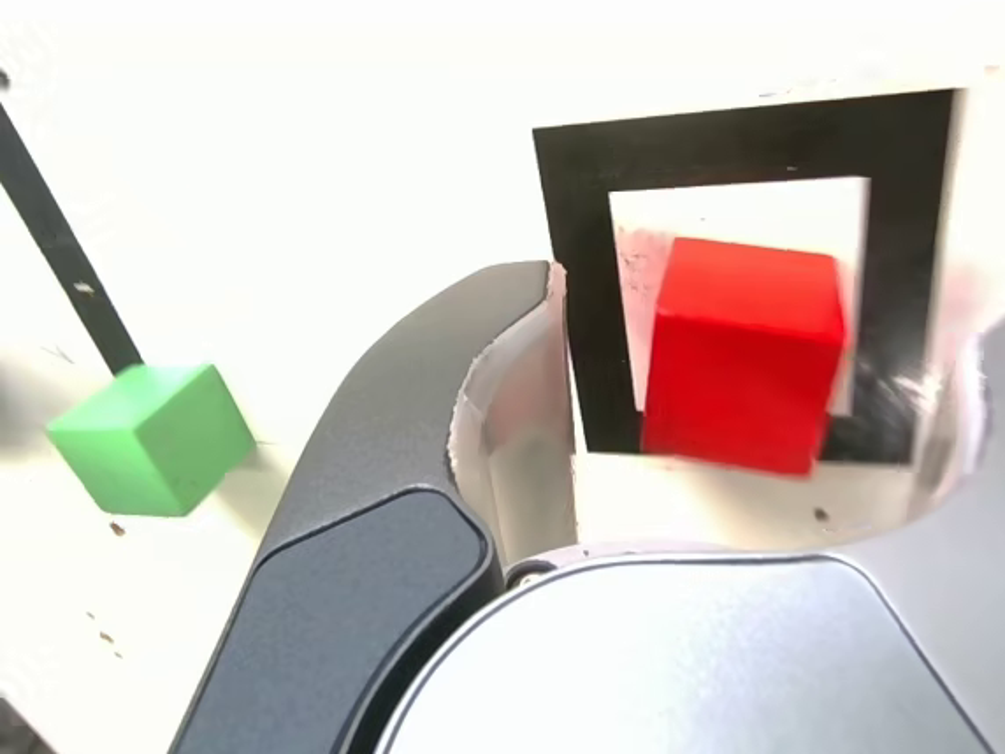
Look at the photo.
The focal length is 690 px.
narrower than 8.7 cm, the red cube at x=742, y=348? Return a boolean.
True
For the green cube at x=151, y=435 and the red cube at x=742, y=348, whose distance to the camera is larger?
The green cube.
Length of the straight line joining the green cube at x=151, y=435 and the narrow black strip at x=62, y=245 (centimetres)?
About 7.7 cm.
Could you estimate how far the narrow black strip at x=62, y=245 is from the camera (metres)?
About 0.238 m.
